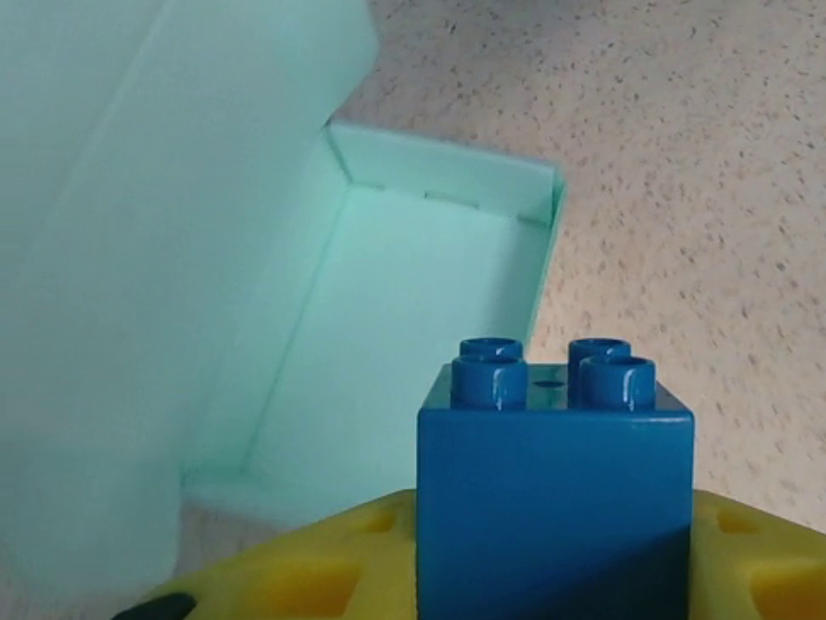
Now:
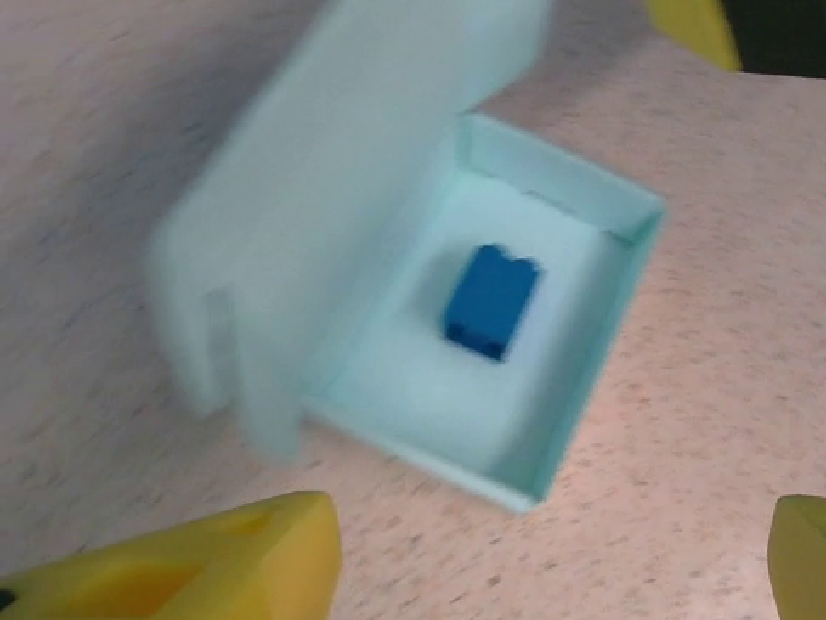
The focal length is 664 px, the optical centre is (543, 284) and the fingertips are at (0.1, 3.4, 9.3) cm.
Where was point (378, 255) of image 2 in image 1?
[254, 303]
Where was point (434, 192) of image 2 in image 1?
[316, 220]
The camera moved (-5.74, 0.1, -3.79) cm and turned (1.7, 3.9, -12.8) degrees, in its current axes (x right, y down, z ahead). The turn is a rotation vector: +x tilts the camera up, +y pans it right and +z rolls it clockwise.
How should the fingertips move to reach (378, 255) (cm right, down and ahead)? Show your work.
Same point in image 1: (254, 303)
Lens distortion: small
Without the rotation = (254, 303) rotated by (-1.7, -3.9, 12.8) degrees = (200, 252)
Disparity in x = 200 - 378 = -178 px
Pixels from centre = 200 - 543 = -343 px
Depth = (focal length · move right - pixels from centre · move ahead) / disparity = (664 · (-5.74) - (-343) · (-3.79)) / (-178) = (-3811.36 - 1299.97) / (-178) = -5111.33 / (-178) = 28.7 cm
Right of the camera = (x - centre x) · depth / focal length = (378 - 543) · 28.7 / 664 = -7.1 cm
Down from the camera = (y - centre y) · depth / focal length = (255 - 284) · 28.7 / 664 = -1.3 cm
From the fingertips = (right, down, depth) - fingertips = (-7.1, -1.3, 28.7) - (0.1, 3.4, 9.3) = (-7.2, -4.7, 19.4) cm
If I closed now, would that point be between the fingertips? no
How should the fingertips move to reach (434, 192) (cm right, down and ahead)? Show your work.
Same point in image 1: (316, 220)
Lens distortion: small
Without the rotation = (316, 220) rotated by (-1.7, -3.9, 12.8) degrees = (284, 184)
Disparity in x = 284 - 434 = -150 px
Pixels from centre = 284 - 543 = -259 px
Depth = (focal length · move right - pixels from centre · move ahead) / disparity = (664 · (-5.74) - (-259) · (-3.79)) / (-150) = (-3811.36 - 981.61) / (-150) = -4792.97 / (-150) = 32.0 cm
Right of the camera = (x - centre x) · depth / focal length = (434 - 543) · 32.0 / 664 = -5.3 cm
Down from the camera = (y - centre y) · depth / focal length = (192 - 284) · 32.0 / 664 = -4.4 cm
From the fingertips = (right, down, depth) - fingertips = (-5.3, -4.4, 32.0) - (0.1, 3.4, 9.3) = (-5.4, -7.8, 22.7) cm
If I closed now, would that point be between the fingertips? no
